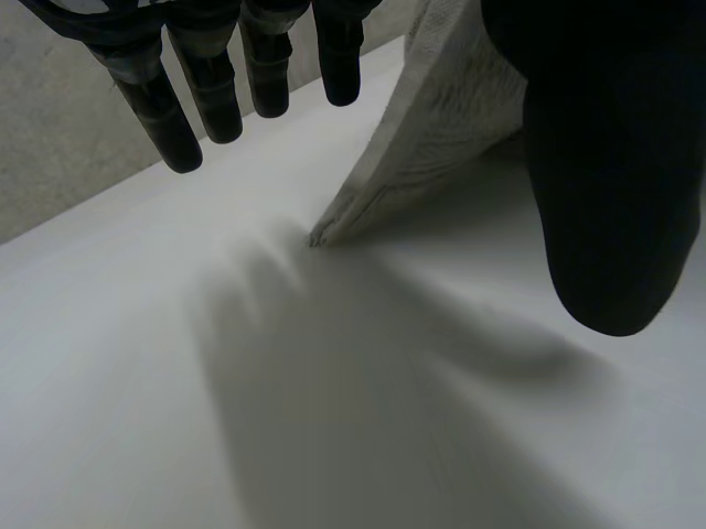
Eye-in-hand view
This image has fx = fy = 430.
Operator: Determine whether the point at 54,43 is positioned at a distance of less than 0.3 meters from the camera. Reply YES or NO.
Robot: NO
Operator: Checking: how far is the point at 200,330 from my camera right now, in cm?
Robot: roughly 27 centimeters
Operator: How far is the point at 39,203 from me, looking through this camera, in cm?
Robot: roughly 50 centimeters
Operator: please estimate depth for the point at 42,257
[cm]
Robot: roughly 42 centimeters
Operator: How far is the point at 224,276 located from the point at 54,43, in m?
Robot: roughly 0.36 meters
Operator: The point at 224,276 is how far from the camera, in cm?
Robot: roughly 31 centimeters
